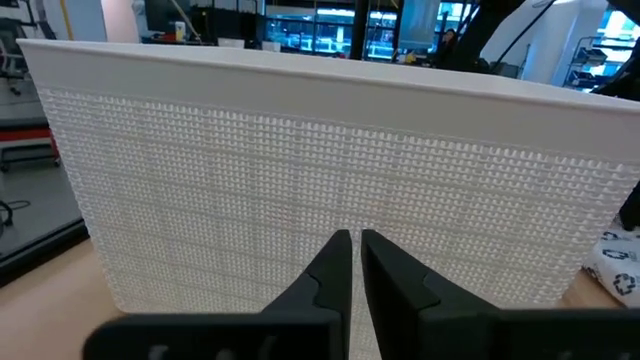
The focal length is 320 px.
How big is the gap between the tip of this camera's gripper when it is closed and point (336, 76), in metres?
0.085

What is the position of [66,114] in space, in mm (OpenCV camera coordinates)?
(-158, -42, 197)

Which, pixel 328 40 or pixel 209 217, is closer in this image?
pixel 209 217

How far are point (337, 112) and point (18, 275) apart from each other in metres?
0.357

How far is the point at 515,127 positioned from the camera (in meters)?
0.152

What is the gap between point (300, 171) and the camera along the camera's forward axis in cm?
18.2

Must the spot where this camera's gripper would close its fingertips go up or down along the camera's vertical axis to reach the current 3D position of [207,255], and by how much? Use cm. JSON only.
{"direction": "down", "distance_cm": 3.1}

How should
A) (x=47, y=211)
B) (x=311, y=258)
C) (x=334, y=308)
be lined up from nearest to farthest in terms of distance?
1. (x=334, y=308)
2. (x=311, y=258)
3. (x=47, y=211)

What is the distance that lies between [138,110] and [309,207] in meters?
0.114

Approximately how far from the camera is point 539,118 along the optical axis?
148 mm

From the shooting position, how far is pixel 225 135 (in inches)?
7.14

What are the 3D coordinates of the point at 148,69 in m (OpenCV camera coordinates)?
(-0.094, -0.061, 0.173)

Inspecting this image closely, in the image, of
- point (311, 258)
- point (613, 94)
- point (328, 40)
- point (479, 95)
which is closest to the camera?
point (479, 95)

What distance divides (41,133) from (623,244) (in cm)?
344.3

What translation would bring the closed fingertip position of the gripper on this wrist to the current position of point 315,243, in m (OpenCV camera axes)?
(-0.015, 0.018, 0.092)

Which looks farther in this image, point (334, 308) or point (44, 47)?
point (44, 47)

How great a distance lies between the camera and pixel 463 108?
0.152 m

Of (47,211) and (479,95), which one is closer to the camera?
(479,95)

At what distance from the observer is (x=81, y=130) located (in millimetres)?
200

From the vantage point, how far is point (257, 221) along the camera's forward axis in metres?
0.203

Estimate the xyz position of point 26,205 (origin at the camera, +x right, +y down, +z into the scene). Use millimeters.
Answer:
(-1853, 140, 2006)

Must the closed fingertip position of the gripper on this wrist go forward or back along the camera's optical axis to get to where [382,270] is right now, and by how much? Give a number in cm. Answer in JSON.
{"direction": "back", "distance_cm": 3.1}

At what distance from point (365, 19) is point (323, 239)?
113.5cm

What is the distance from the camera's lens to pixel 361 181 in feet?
0.584

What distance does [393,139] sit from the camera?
165mm

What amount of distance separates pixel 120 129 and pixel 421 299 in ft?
0.659

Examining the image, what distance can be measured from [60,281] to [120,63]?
0.255 metres
